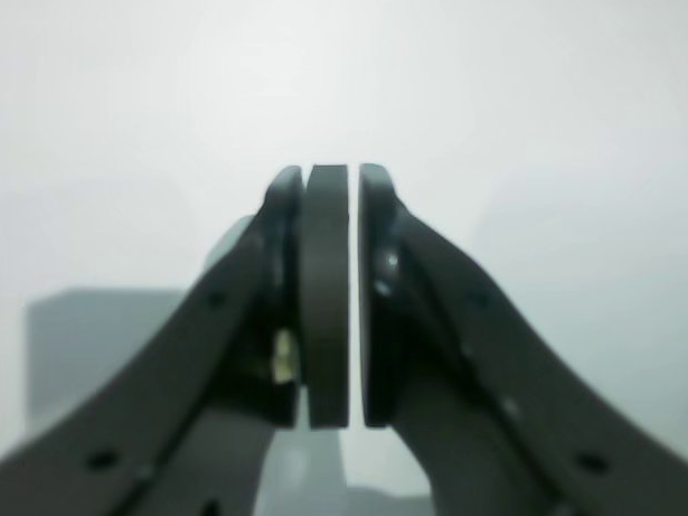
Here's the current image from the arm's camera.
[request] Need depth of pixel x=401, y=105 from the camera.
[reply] About 15.4 cm.
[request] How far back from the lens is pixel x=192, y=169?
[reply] About 14.6 cm.
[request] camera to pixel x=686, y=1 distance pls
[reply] About 16.6 cm.
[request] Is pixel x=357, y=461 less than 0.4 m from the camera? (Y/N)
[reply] Y.
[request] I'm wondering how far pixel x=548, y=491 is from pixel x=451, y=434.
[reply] About 2.3 cm.
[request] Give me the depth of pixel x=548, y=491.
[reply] About 5.4 cm.
